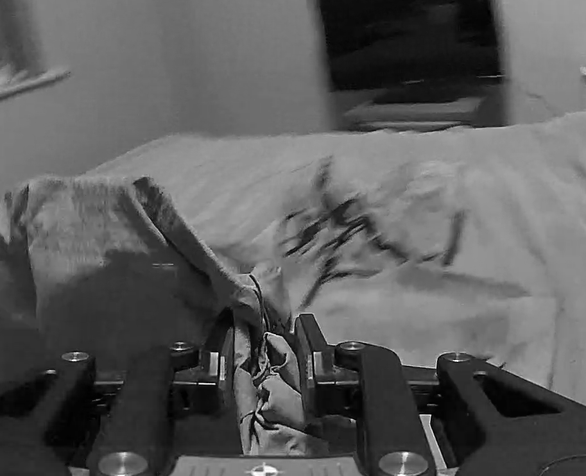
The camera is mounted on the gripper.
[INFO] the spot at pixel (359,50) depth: 1.97 metres.
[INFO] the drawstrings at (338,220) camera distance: 0.76 metres.
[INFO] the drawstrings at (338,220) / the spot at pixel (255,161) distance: 0.50 metres.
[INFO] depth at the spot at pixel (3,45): 2.02 metres.
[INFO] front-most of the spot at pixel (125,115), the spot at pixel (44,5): The spot at pixel (44,5).
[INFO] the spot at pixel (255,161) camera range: 1.20 metres.
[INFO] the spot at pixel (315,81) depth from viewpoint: 2.31 metres.
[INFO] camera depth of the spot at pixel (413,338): 0.54 metres.
